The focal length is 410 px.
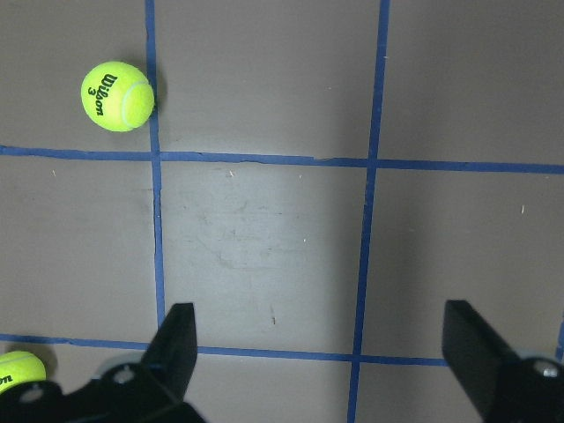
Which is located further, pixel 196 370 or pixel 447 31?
pixel 196 370

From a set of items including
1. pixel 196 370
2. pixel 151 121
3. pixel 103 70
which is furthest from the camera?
pixel 196 370

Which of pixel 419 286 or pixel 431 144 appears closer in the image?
pixel 431 144

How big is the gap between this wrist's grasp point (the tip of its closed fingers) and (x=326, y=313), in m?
0.343

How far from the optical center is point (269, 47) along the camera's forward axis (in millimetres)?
424

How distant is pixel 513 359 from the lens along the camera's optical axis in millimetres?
108

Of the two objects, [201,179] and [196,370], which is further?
[196,370]

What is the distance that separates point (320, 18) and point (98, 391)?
1.331ft

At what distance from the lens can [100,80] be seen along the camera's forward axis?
1.247 ft

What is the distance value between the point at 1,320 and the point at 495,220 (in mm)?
603

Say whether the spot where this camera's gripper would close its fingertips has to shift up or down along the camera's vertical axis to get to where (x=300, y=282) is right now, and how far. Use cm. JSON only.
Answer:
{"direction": "down", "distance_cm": 4.6}

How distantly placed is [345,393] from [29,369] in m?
0.379

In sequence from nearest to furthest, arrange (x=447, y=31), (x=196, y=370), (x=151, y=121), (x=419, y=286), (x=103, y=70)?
(x=103, y=70), (x=447, y=31), (x=151, y=121), (x=419, y=286), (x=196, y=370)

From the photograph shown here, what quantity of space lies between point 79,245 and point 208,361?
20.9 centimetres

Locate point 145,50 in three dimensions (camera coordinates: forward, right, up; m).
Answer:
(0.430, -0.150, 0.166)

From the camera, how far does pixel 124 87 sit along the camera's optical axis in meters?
0.383

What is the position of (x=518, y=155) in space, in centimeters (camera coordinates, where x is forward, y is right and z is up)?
(43.9, 24.4, 5.8)

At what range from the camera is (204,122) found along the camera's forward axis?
0.445 metres

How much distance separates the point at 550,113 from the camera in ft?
1.402

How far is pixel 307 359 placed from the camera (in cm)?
50.6

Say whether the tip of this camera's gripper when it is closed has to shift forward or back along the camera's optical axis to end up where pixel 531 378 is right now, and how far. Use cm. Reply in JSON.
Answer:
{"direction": "back", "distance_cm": 6.4}

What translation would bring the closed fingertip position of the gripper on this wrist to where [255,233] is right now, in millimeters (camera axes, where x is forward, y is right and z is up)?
(312, -51, 11)

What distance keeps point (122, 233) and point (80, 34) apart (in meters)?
0.218

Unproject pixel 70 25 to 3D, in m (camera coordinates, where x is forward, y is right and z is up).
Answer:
(0.428, -0.229, 0.192)

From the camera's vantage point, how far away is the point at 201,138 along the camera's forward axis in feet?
1.473

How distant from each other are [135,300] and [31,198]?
6.59 inches

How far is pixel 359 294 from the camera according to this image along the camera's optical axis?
0.483 m
